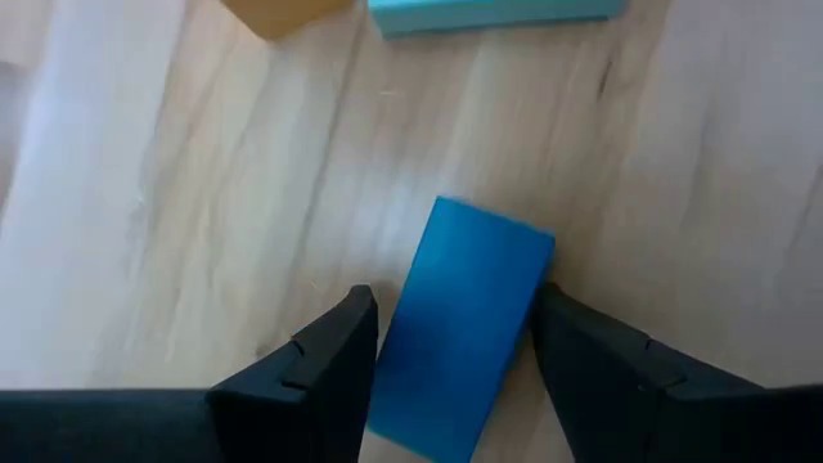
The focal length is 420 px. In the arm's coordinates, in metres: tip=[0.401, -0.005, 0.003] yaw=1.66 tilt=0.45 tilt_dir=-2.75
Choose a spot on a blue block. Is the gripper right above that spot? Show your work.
Blue block: pixel (464, 320)
Where the gripper would land: (453, 308)
Error right in the image ≈ 0.003 m
Error up in the image ≈ -0.001 m
Image right, in the arm's axes = (cos(yaw), sin(yaw)) = (cos(1.66), sin(1.66)) = (-0.089, 0.996)
Image up, in the arm's axes = (-sin(yaw), cos(yaw)) = (-0.996, -0.089)
Move = error right · image right + error up · image up = 0.003 · (-0.089, 0.996) + (-0.001) · (-0.996, -0.089) = (0.001, 0.003) m
Target = tip + move = (0.401, -0.005) + (0.001, 0.003) = (0.402, -0.002) m
Length of the move = √(0.001² + 0.003²) = 0.003 m
Lined up (within 0.02 m)? 0.003 < 0.02, so yes
